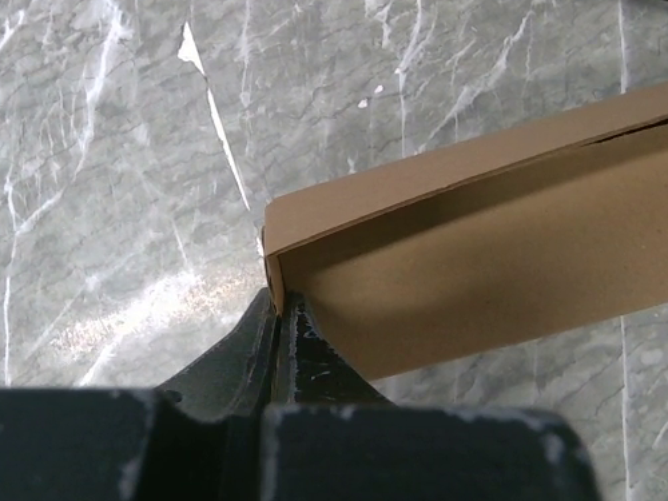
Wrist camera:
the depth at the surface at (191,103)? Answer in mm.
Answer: Roughly 251 mm from the viewpoint.
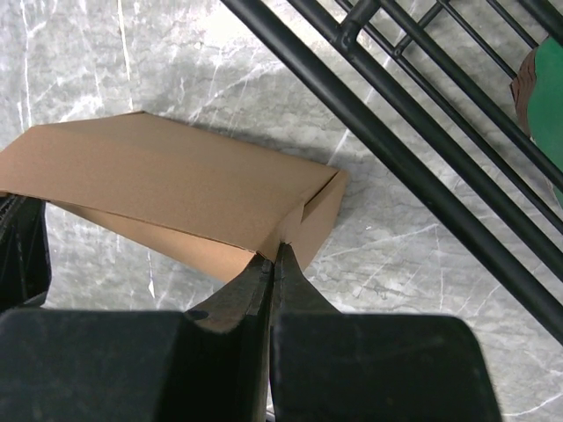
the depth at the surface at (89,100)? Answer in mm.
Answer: Roughly 305 mm from the viewpoint.
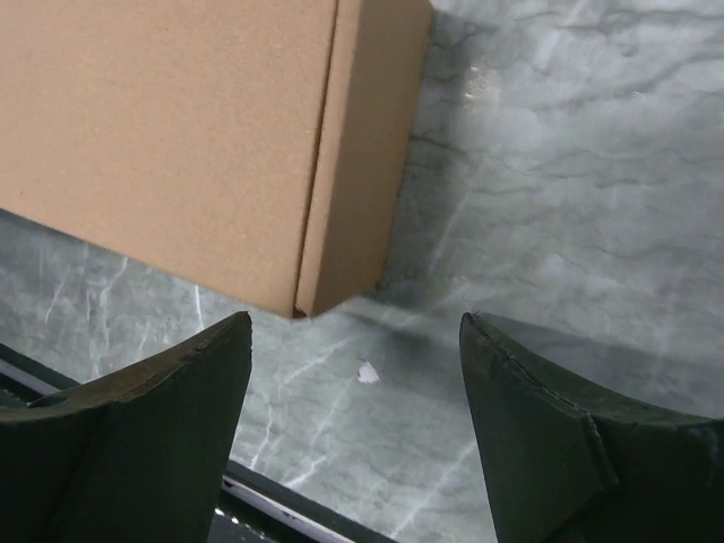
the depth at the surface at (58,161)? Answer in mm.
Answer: Roughly 146 mm from the viewpoint.
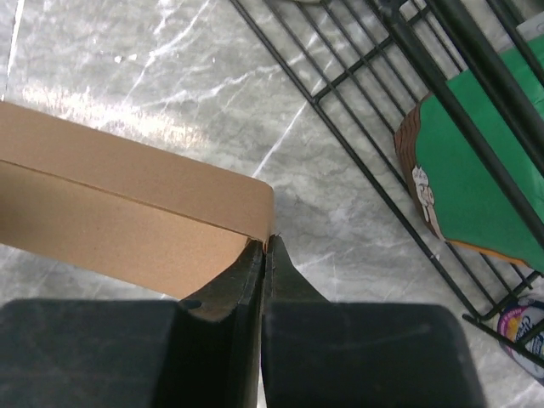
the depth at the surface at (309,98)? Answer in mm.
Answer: Roughly 233 mm from the viewpoint.
